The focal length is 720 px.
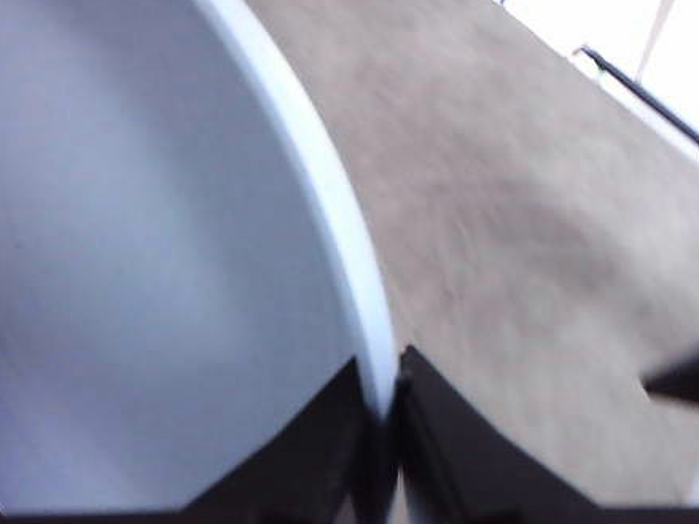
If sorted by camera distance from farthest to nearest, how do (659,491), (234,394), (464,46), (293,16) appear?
(464,46), (293,16), (659,491), (234,394)

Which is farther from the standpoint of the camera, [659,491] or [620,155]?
[620,155]

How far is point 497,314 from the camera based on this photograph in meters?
0.62

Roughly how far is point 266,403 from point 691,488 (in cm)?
54.7

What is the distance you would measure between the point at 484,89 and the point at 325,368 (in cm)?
67.6

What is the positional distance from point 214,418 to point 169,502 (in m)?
0.03

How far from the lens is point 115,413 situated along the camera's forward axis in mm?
194

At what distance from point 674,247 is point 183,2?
69.8 centimetres

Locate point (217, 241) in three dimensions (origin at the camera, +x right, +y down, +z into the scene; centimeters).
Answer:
(-2.8, -0.4, 15.3)

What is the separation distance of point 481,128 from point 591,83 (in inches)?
7.45

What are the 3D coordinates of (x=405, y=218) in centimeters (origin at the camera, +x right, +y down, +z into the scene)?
(5.0, -3.9, 64.7)

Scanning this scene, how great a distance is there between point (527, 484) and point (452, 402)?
0.93 inches

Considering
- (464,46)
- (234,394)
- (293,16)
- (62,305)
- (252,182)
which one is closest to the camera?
(252,182)

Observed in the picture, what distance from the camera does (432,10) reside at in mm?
814

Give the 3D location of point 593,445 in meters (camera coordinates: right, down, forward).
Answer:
(0.197, 0.148, 0.585)

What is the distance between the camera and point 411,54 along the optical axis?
76.4cm

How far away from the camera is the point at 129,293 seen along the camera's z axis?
175 millimetres

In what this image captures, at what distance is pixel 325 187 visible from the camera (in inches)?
4.22

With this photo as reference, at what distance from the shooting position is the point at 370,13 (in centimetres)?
77.9

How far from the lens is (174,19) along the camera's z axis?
0.441 feet

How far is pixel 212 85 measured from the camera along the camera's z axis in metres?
0.14

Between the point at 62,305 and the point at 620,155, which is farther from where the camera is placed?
the point at 620,155

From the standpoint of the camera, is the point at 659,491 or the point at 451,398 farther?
the point at 659,491
